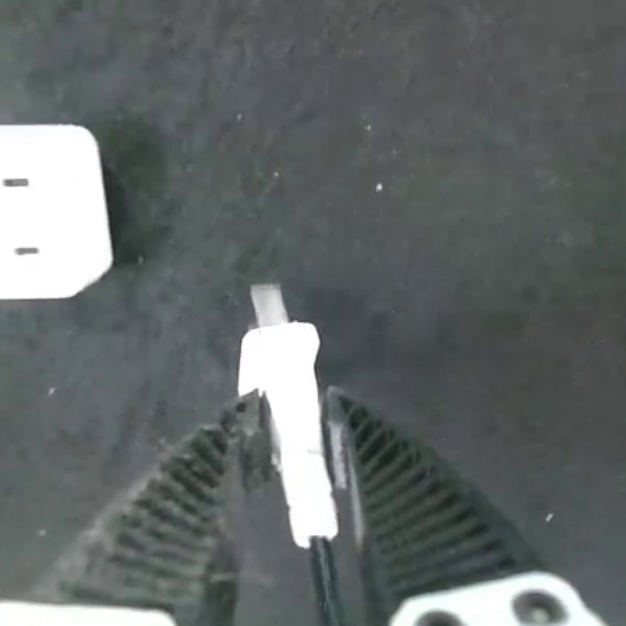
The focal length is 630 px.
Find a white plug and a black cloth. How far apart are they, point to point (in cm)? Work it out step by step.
White plug: pixel (3, 201), depth ~ 11.1 cm
Black cloth: pixel (523, 205), depth ~ 13.9 cm
Difference in the image plane ~ 9.9 cm
Depth difference = 13.9 - 11.1 = 2.8 cm
Straight-line distance = sqrt(difference in the image plane**2 + depth difference**2) = sqrt(9.9**2 + 2.8**2) = 10.3 cm
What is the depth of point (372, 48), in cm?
12.7
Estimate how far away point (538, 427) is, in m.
0.154
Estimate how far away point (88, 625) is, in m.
0.074
